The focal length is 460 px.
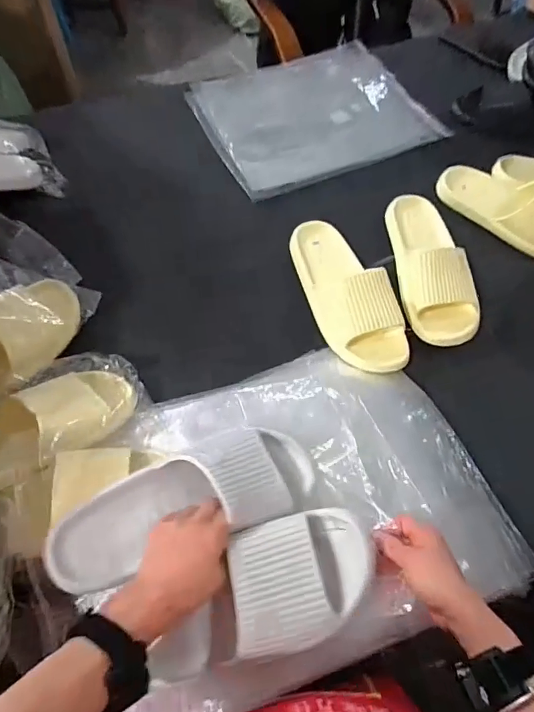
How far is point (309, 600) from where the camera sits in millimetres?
430

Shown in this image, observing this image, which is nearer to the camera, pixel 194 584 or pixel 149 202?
pixel 194 584

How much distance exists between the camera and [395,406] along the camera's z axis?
1.907 ft

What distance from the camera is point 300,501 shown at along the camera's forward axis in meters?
0.525

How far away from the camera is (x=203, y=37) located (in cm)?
237.5

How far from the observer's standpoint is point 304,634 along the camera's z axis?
0.422 m

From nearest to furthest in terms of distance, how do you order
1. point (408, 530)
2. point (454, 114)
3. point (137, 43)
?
point (408, 530)
point (454, 114)
point (137, 43)

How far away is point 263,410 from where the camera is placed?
567 mm

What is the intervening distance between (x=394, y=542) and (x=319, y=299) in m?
0.316

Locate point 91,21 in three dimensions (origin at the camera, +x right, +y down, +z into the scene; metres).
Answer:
(-0.821, -1.563, 2.168)

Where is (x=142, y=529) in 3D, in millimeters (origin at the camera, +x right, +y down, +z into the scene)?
(-126, 176, 470)

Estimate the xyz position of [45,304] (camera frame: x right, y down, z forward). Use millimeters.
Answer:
(-288, -66, 603)

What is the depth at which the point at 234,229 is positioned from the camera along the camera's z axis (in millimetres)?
828

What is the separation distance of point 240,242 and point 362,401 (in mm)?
401

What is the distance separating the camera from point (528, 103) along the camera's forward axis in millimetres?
865

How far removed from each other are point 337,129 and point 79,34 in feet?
6.497

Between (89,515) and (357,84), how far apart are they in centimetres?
89.0

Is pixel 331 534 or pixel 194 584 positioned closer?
pixel 194 584

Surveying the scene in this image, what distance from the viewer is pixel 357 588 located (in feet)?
1.468

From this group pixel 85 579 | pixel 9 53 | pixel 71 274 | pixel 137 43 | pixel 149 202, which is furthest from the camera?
pixel 137 43

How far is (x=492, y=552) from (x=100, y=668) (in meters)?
0.398

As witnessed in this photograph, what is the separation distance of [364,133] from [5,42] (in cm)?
129.1

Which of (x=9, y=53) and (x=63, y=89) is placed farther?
(x=63, y=89)
